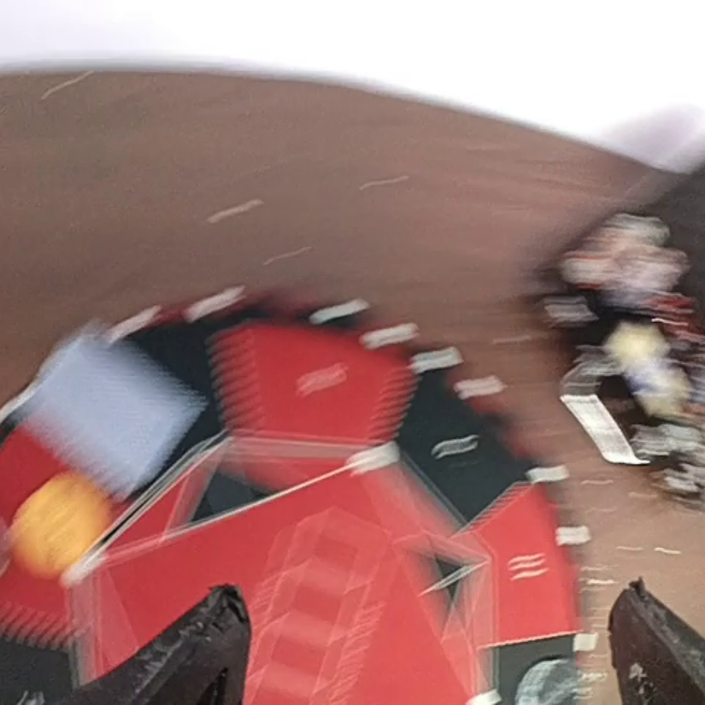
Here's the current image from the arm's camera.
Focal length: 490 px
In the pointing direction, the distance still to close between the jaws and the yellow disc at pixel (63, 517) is 104 mm.
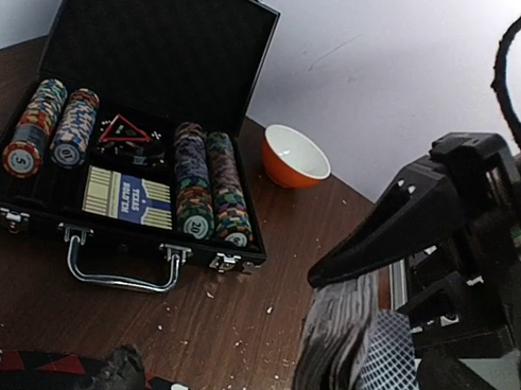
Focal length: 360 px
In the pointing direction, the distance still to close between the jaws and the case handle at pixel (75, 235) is 161 mm.
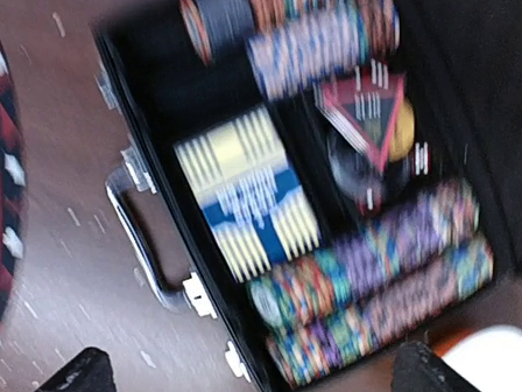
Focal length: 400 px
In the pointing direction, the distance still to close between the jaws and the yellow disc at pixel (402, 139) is 177 mm.
